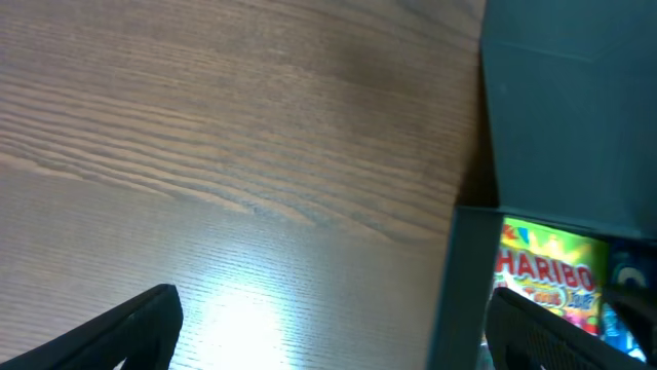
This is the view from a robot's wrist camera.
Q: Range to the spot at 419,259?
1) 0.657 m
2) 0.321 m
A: 2
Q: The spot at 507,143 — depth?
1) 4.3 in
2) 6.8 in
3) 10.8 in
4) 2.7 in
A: 3
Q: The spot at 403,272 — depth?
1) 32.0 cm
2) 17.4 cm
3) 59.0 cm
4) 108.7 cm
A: 1
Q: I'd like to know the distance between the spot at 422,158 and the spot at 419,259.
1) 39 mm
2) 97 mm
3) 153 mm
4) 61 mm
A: 2
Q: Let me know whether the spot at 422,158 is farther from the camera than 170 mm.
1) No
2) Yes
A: 2
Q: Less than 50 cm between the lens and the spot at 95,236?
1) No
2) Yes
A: 2
